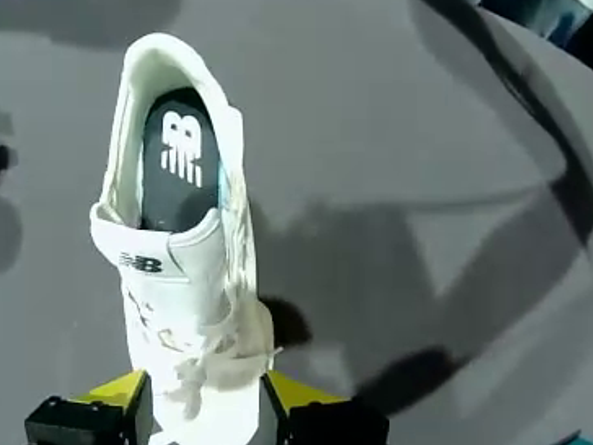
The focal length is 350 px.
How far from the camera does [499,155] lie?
1.118 ft

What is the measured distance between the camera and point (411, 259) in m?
0.301

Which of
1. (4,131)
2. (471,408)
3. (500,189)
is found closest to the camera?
(4,131)

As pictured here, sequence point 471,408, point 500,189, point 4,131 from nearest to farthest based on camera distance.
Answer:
point 4,131 → point 471,408 → point 500,189

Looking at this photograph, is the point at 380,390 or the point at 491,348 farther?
the point at 491,348

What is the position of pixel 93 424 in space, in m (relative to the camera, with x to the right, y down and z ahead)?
(-0.042, 0.045, 0.056)

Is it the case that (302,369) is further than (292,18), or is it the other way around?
(292,18)

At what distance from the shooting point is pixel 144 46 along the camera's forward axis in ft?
0.525

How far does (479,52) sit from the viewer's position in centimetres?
36.3

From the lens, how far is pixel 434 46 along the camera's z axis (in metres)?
0.348

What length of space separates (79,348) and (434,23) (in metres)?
0.522

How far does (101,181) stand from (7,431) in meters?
0.278

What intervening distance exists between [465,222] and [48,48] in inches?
18.70

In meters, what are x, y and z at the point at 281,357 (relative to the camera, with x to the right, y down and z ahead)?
(-0.010, 0.110, 0.268)

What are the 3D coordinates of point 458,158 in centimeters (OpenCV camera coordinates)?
(17.1, -6.7, 32.8)

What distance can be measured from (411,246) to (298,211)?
0.109 meters

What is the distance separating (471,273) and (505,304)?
6.3cm

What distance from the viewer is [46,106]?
10.32 inches

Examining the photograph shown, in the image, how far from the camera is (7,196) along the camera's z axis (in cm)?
24.3

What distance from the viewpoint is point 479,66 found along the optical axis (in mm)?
358

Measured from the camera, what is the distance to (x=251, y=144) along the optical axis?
290mm

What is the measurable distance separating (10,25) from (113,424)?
473mm

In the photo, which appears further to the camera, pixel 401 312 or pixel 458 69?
pixel 458 69
